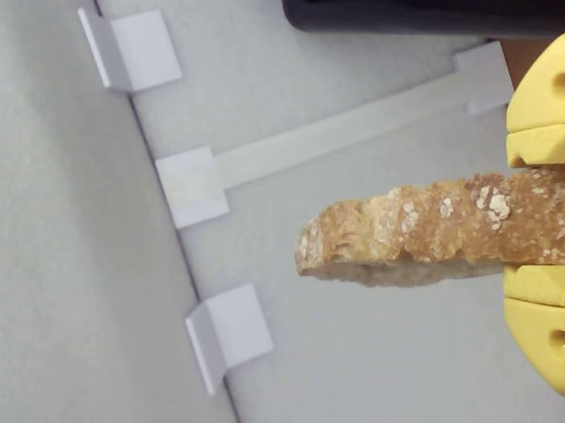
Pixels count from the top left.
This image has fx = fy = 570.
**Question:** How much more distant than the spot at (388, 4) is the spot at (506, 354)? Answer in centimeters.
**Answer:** 25.6

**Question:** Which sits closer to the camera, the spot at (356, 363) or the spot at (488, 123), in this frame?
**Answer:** spot at (356, 363)

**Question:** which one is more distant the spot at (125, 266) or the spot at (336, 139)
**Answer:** spot at (336, 139)

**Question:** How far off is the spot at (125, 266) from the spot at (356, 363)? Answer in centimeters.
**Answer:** 31.3

